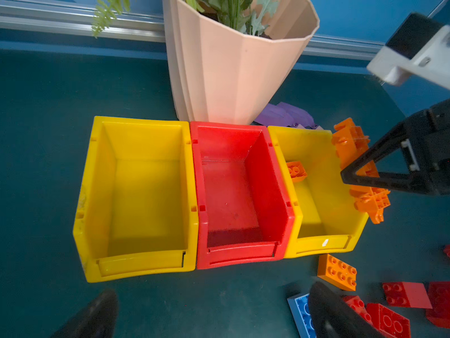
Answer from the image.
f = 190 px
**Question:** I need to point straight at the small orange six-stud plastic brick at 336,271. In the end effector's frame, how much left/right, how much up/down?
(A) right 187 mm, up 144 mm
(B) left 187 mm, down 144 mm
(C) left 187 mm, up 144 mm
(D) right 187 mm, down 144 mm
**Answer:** (D)

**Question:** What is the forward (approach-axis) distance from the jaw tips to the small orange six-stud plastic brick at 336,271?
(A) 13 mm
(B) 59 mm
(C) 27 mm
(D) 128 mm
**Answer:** (D)

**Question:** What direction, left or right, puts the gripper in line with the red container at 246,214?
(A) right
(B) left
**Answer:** (A)

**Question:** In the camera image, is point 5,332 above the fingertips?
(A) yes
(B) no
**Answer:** (B)

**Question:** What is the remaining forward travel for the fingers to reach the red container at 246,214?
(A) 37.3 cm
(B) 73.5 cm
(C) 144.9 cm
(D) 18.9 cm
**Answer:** (D)

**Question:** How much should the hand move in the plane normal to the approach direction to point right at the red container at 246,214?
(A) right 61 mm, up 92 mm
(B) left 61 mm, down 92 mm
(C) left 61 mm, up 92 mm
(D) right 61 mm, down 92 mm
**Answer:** (D)

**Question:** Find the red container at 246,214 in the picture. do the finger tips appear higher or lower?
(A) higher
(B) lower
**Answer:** (B)

